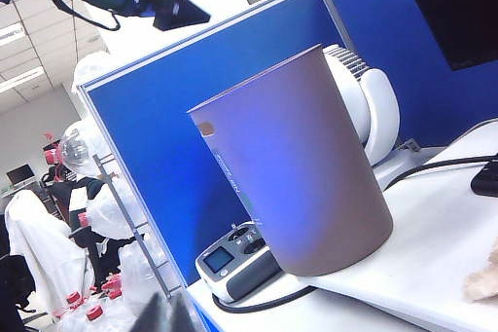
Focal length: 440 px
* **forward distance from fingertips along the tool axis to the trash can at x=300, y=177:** 35.3 cm
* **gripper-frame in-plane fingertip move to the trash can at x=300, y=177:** right by 11.0 cm, then down by 24.3 cm
